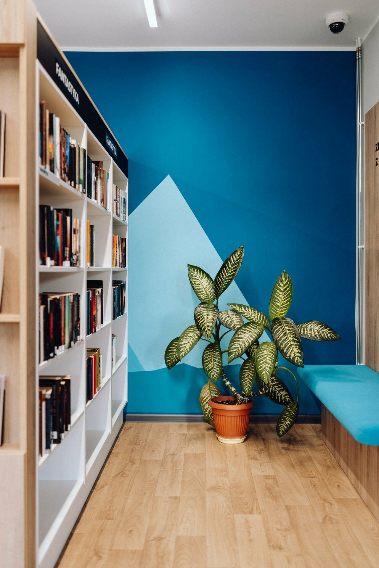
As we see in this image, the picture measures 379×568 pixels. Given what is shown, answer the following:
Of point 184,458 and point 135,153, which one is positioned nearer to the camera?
point 184,458

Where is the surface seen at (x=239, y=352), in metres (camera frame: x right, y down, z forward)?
(0.31, 0.43, 2.73)

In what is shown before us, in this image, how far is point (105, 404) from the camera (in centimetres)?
296

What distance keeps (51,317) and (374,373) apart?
7.55 feet

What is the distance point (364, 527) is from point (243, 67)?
10.8 feet

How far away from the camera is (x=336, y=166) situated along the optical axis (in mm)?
3564

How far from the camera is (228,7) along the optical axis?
9.88 feet

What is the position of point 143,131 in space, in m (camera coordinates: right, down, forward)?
(-0.38, -1.26, 3.62)

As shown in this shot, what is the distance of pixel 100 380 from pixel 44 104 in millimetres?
1673

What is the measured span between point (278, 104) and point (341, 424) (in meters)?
2.52

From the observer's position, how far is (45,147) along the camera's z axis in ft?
5.62

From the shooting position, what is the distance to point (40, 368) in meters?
1.68

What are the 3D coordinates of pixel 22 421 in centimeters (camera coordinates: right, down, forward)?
(-59, 48, 155)

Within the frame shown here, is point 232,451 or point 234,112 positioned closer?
point 232,451

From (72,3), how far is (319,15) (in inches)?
67.7

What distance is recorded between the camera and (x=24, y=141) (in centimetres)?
152

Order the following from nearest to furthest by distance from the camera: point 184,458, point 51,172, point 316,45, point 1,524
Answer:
point 1,524, point 51,172, point 184,458, point 316,45

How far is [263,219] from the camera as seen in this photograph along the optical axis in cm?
359

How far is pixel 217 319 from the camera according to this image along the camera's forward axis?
3.10 m

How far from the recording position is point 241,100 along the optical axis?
3592 mm

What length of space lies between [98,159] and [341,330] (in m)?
2.31

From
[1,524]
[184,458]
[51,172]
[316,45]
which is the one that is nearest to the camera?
[1,524]

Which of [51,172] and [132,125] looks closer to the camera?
[51,172]
